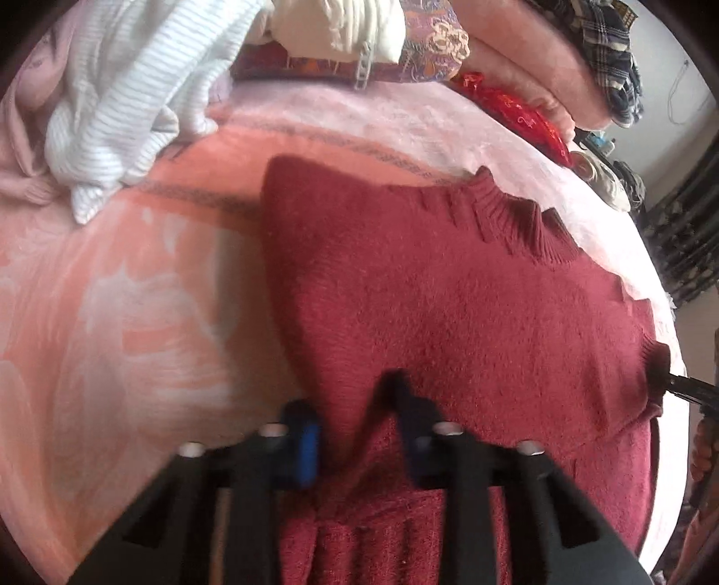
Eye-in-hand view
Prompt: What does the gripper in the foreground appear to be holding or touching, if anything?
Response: The gripper appears to be touching or gripping part of a dark red knitted garment.

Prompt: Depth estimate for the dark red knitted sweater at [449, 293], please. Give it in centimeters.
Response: Around 14.7 cm.

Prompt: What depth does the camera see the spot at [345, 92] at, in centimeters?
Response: Depth: 26.9 cm.

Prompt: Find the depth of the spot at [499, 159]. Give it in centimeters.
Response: 30.1 cm or so.

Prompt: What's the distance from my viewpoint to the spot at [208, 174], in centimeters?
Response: 16.9 cm.

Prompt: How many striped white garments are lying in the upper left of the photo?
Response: There is one striped white garment in the upper left.

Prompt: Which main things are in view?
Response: Gripper jaws, a red sweater, a pink and orange patterned cloth, a striped white garment, other fabrics and a dark curtain.

